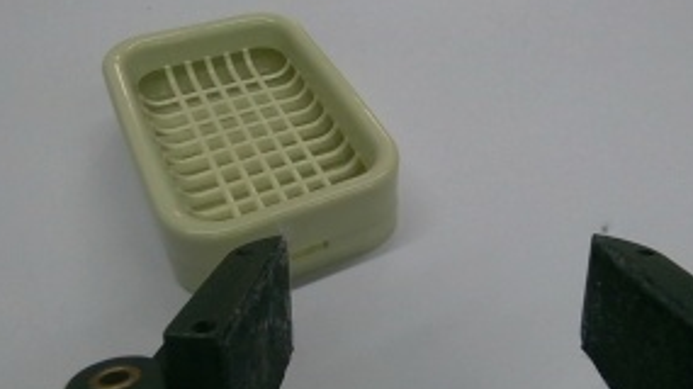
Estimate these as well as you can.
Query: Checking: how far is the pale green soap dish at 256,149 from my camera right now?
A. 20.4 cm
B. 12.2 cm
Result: A
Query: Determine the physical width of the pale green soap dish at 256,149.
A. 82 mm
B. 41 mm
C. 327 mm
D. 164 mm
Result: A
